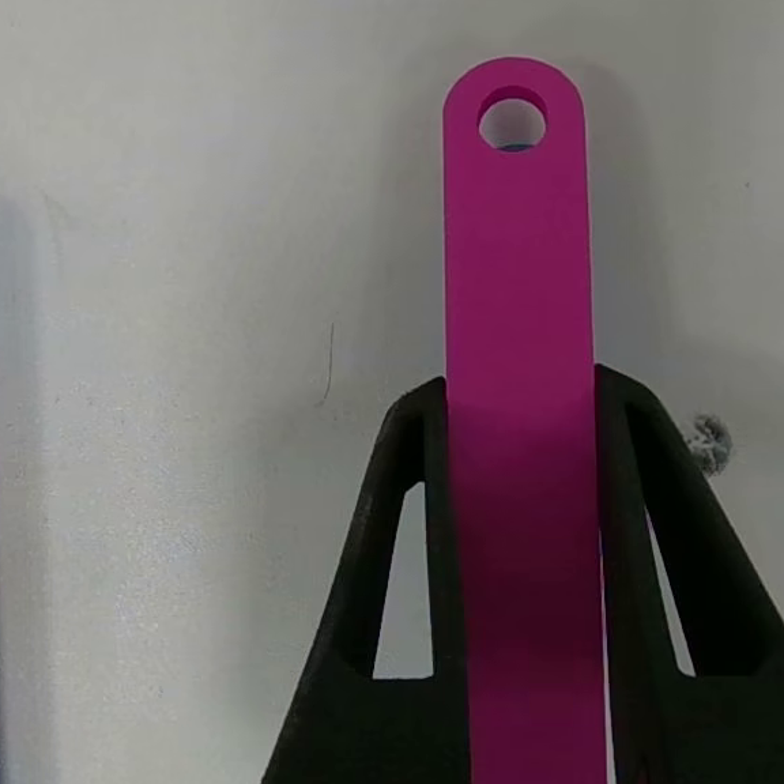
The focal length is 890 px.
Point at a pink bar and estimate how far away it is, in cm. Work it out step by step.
Position in the image: (516, 283)
Endpoints: (447, 449), (596, 443)
Size in the image = sqrt((596 - 447)**2 + (449 - 443)**2) = 149 px
Real size ~ 2.0 cm
Depth = focal length * real size / size in the image = 890 * 2.0 / 149 = 11.9 cm
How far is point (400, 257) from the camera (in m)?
0.134
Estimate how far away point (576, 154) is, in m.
0.119
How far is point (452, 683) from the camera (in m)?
0.086
